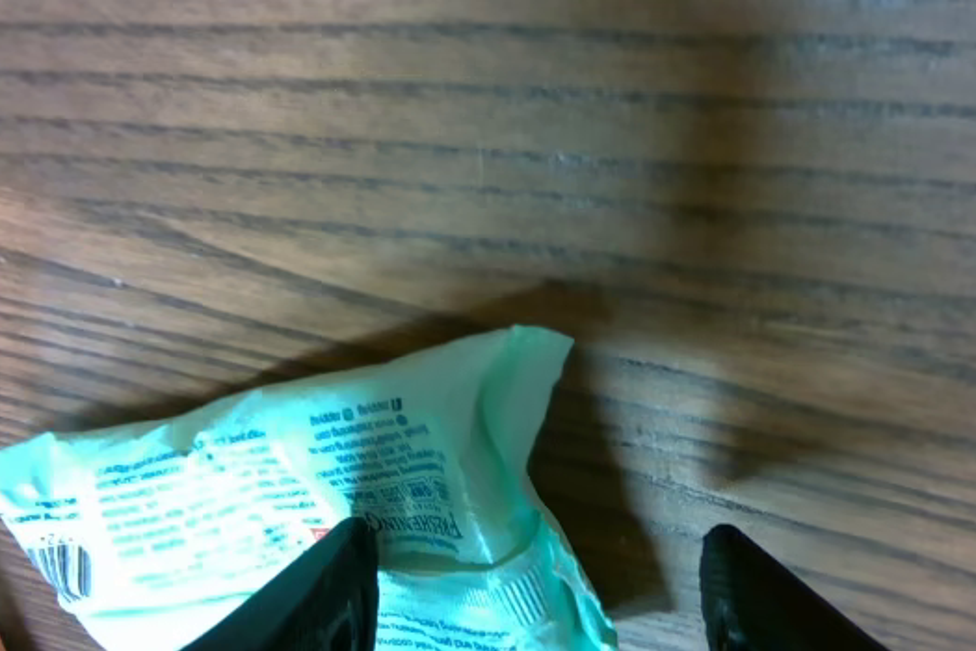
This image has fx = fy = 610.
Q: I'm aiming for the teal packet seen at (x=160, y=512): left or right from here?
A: left
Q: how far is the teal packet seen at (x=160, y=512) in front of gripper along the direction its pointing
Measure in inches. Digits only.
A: 0.6
